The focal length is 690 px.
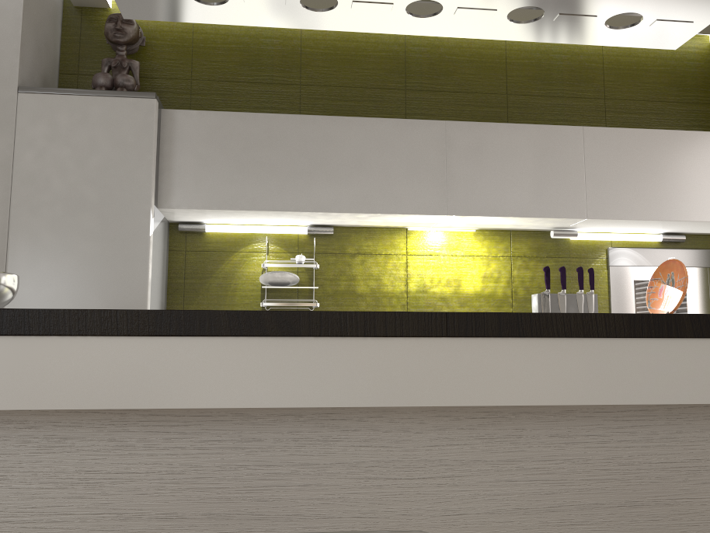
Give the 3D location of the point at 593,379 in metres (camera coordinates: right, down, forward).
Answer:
(0.51, 0.24, 1.47)

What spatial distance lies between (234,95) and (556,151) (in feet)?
5.04

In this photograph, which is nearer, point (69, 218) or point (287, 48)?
point (69, 218)

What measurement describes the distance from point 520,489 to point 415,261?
1.78 meters

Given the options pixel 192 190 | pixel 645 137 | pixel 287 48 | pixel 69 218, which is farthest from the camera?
pixel 287 48

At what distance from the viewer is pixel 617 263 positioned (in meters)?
3.41

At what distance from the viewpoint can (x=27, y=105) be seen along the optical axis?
2740 millimetres

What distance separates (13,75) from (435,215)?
181cm

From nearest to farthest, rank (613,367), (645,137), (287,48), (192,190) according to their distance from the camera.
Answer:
(613,367) < (192,190) < (645,137) < (287,48)

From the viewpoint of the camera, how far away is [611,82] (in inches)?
139

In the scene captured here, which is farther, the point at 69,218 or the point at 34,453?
the point at 69,218

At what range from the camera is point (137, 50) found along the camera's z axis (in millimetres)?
3241

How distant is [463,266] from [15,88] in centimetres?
209

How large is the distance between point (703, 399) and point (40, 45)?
2.88m

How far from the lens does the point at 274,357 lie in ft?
4.61

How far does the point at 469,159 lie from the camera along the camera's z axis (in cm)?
306

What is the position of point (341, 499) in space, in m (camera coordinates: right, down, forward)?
(-0.03, 0.53, 1.59)

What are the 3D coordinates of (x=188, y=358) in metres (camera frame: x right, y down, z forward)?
(-0.33, 0.18, 1.39)

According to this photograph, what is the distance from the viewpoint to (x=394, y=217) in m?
3.08

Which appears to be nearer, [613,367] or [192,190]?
[613,367]

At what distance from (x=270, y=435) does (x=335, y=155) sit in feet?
5.44

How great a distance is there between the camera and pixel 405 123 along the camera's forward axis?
304 cm

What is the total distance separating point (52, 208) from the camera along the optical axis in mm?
2704
